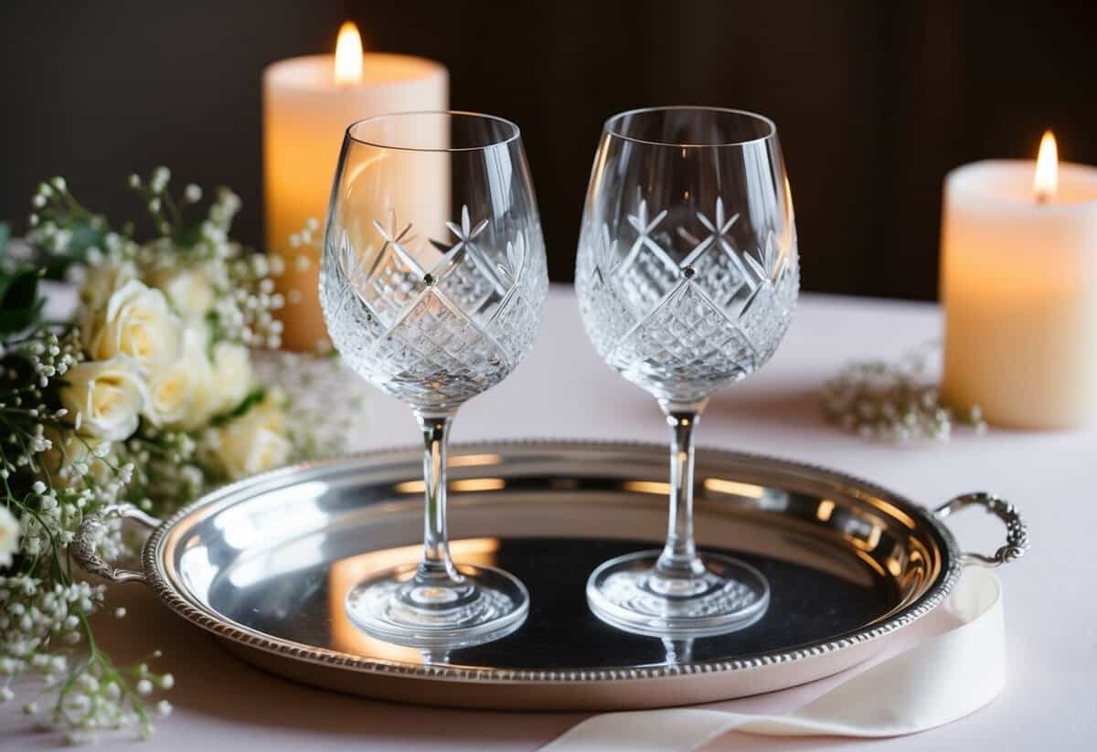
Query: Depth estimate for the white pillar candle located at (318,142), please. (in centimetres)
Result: 122.0cm, roughly.
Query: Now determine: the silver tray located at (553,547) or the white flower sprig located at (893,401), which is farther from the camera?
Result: My answer is the white flower sprig.
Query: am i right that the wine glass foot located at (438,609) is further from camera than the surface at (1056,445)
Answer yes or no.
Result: No
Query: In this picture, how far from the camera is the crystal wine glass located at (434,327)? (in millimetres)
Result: It's roughly 859mm from the lens.
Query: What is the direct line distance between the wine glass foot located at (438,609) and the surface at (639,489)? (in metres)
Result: About 0.154m apart.
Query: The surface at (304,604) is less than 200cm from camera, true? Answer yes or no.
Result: Yes
